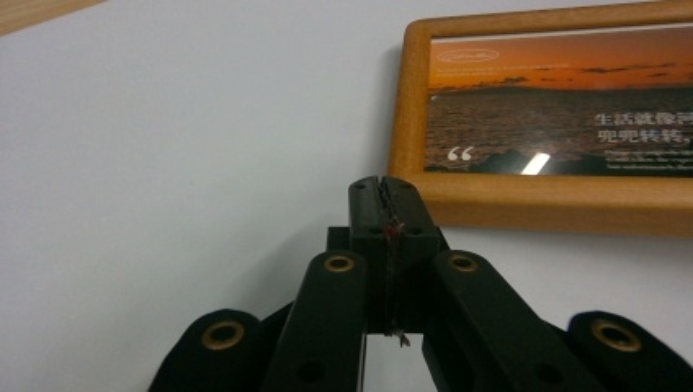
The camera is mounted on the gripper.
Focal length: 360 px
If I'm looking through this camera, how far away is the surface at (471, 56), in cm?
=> About 18 cm.
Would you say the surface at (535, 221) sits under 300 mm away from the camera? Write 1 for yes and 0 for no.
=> 1
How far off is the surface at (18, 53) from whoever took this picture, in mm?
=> About 199 mm.
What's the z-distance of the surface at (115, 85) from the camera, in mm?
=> About 189 mm.
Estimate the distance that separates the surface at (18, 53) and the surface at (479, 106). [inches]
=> About 10 in.
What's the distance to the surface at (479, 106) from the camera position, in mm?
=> About 158 mm.
